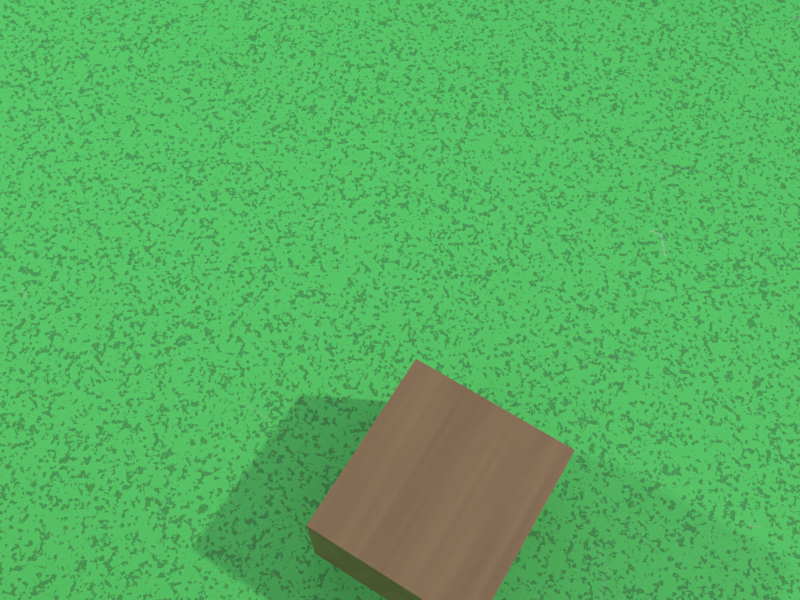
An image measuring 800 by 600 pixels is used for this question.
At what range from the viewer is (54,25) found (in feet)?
0.91

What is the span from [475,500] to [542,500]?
13mm

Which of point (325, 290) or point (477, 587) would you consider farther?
point (325, 290)

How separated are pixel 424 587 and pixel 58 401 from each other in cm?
10.1

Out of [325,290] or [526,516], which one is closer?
[526,516]

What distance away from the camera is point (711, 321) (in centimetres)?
24.0

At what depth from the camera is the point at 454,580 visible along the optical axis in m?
0.18

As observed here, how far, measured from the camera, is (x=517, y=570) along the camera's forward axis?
0.21 meters

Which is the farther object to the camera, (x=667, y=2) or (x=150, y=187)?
(x=667, y=2)

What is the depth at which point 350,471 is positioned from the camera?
0.632 feet

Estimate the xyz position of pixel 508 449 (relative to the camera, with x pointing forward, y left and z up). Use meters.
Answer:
(0.195, -0.022, -0.030)

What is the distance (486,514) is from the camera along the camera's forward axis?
18.9 centimetres

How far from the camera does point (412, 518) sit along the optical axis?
0.19 m

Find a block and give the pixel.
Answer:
[437,493]

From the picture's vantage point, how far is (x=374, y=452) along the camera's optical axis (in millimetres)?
194

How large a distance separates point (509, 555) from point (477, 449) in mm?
22

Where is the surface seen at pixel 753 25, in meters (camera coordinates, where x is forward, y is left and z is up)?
(0.282, -0.104, 0.081)

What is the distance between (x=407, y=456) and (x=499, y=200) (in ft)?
0.29
